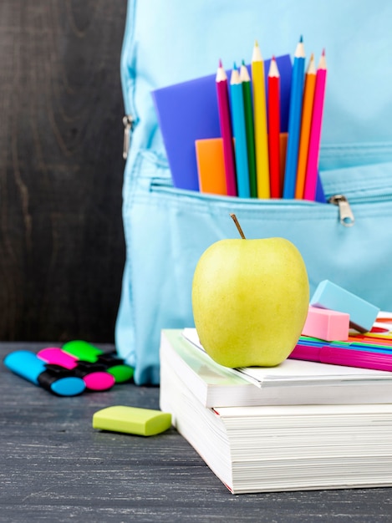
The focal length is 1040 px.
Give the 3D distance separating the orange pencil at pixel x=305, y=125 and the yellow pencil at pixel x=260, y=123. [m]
0.035 m

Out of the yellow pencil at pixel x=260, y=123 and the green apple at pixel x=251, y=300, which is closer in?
the green apple

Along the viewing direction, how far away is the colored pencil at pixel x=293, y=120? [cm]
77.0 cm

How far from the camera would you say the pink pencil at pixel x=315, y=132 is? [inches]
30.4 in

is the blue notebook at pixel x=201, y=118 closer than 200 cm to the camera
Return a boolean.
true

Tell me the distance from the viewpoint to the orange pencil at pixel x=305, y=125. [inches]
30.5 in

